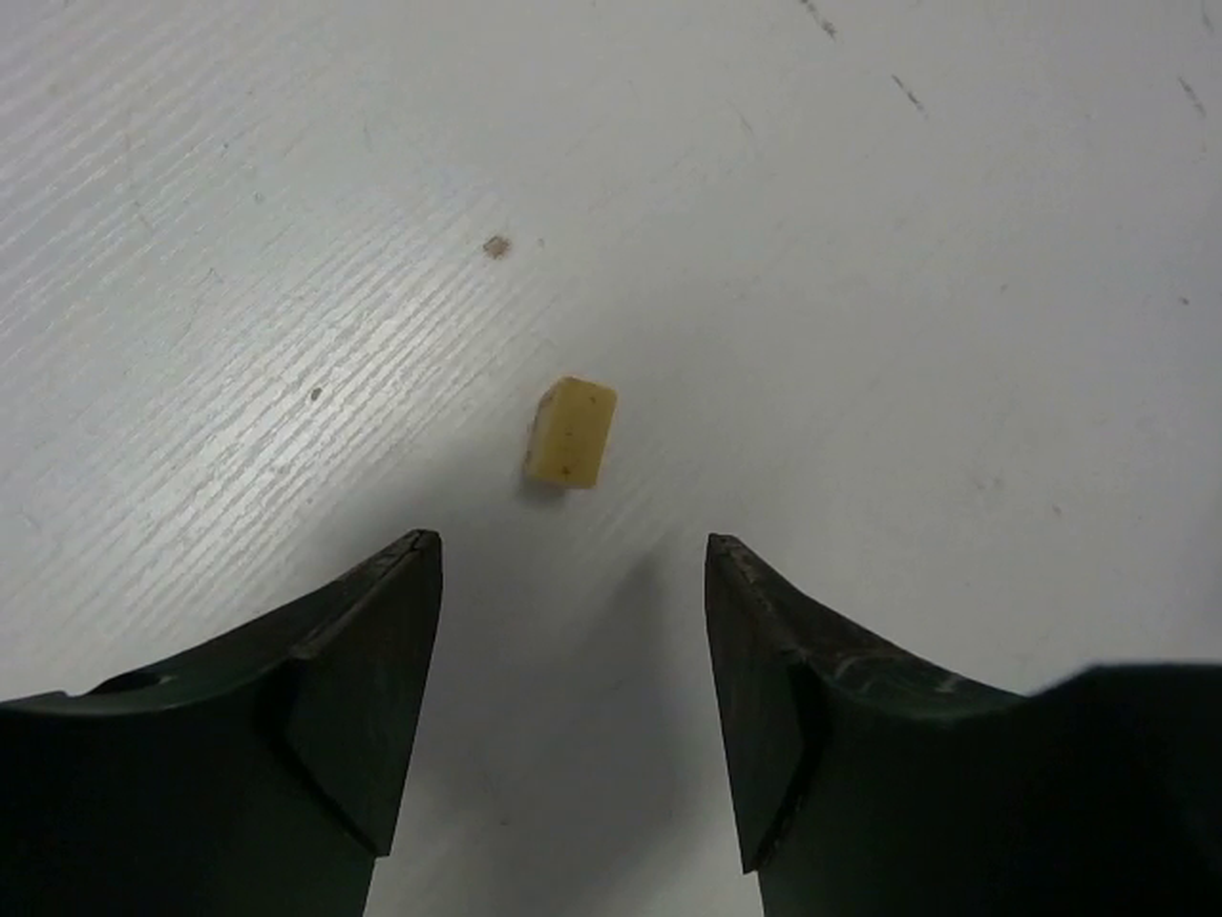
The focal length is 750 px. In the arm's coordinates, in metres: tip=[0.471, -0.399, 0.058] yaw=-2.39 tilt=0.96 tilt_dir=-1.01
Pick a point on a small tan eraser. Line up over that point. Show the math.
Small tan eraser: pixel (571, 432)
Spot straight below the gripper: (537, 540)
Offset right in the image ≈ 0.004 m
Offset up in the image ≈ 0.025 m
Image right, in the arm's axes = (cos(yaw), sin(yaw)) = (cos(-2.39), sin(-2.39)) = (-0.731, -0.683)
Image up, in the arm's axes = (-sin(yaw), cos(yaw)) = (0.683, -0.731)
Move = offset right × image right + offset up × image up = 0.004 × (-0.731, -0.683) + 0.025 × (0.683, -0.731) = (0.014, -0.021) m
Target = tip + move = (0.471, -0.399) + (0.014, -0.021) = (0.485, -0.420) m
Distance to move = √(0.014² + (-0.021)²) = 0.025 m
Lined up already (within 0.02 m)? 0.025 ≥ 0.02, so no
